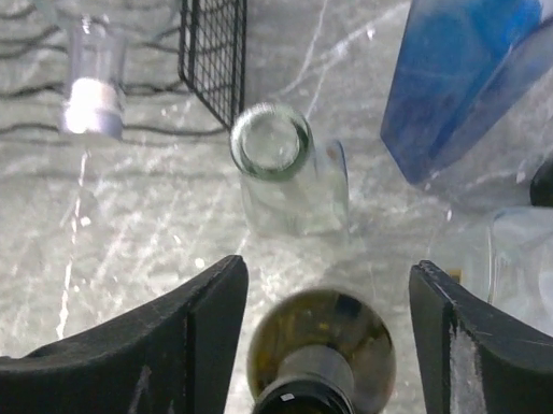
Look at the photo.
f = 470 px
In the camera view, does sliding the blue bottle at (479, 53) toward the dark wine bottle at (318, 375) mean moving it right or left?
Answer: left
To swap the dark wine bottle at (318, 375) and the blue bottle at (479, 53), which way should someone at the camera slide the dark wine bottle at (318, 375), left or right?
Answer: right
